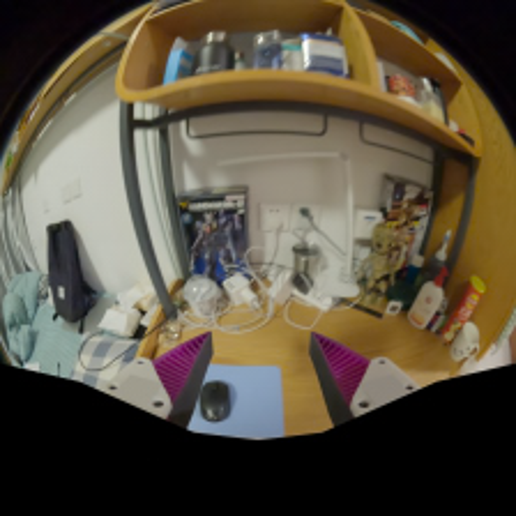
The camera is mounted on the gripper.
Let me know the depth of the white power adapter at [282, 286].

~530 mm

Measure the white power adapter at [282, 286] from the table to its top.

~98 mm

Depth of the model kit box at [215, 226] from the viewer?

~534 mm

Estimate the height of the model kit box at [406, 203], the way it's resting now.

~355 mm

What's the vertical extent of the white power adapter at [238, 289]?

~65 mm

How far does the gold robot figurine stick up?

~217 mm

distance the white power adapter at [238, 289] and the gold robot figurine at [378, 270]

~423 mm

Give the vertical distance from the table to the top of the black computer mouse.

~36 mm

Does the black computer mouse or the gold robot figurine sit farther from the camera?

The gold robot figurine

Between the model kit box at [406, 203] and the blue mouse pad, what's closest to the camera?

The blue mouse pad

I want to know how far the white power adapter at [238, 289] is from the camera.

~559 mm

